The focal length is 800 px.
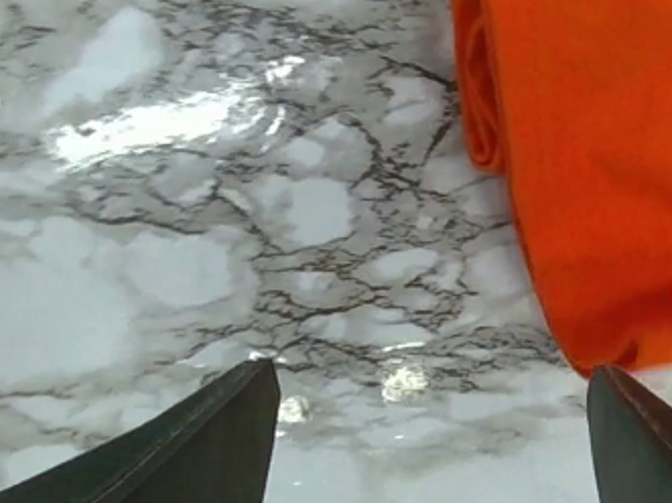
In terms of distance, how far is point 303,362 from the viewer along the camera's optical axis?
25.8 cm

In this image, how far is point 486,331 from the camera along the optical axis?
0.257 metres

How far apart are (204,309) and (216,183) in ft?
0.129

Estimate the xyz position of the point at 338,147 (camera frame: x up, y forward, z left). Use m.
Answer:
(0.032, 0.247, -0.001)

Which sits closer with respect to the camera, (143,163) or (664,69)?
(664,69)

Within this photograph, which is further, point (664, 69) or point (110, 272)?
point (110, 272)

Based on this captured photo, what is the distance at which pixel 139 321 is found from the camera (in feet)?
0.838

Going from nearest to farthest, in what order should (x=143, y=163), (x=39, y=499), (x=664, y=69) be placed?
(x=39, y=499) < (x=664, y=69) < (x=143, y=163)

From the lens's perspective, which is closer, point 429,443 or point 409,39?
point 409,39

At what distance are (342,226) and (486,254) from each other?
0.154ft

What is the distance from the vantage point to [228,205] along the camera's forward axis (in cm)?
24.9

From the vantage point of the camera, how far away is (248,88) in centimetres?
24.4

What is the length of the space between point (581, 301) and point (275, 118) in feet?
0.367

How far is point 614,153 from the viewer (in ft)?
0.776

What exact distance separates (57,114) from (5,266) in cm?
4.8

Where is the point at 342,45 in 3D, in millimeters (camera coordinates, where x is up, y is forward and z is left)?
(61, 242, -2)

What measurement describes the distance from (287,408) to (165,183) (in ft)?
0.262

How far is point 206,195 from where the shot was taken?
24.9 centimetres

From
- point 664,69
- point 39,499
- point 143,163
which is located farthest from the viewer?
point 143,163

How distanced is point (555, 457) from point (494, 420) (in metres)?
0.026

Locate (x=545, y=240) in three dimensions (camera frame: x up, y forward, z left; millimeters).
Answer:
(4, 244, -66)

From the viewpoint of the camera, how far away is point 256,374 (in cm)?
14.1

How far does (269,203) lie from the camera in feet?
0.818
